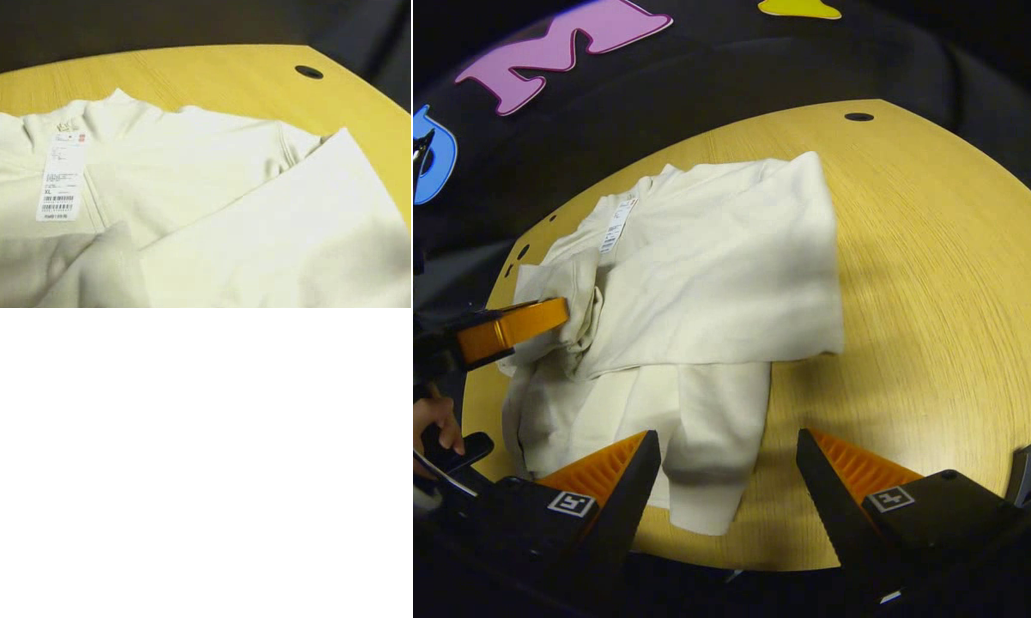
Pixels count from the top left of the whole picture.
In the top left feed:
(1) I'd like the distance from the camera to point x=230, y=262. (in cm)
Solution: 21.6 cm.
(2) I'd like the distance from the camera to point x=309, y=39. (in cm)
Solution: 66.0 cm.
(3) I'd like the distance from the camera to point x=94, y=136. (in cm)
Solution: 32.4 cm.
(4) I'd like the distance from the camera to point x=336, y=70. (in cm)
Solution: 62.4 cm.
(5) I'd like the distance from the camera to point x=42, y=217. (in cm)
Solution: 23.4 cm.
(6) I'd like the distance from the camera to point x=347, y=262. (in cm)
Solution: 22.0 cm.
